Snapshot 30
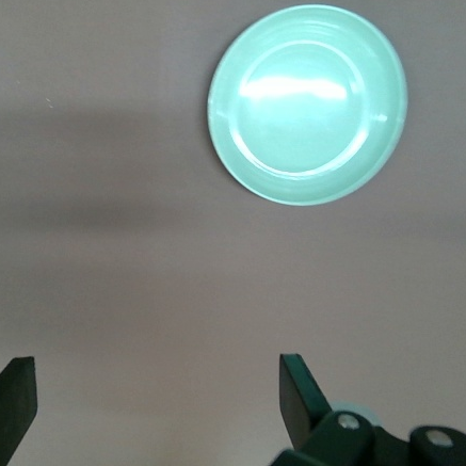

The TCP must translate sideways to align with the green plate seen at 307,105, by 0.143 meters to the right.
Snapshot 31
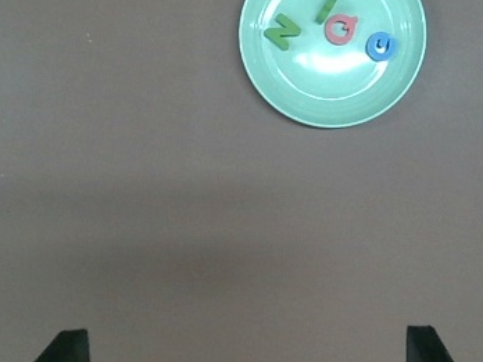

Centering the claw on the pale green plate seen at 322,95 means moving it 0.057 meters to the right and 0.060 meters up.
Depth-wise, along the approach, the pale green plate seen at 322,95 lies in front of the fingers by 0.433 meters.
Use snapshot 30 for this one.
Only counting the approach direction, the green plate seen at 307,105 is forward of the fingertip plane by 0.286 meters.
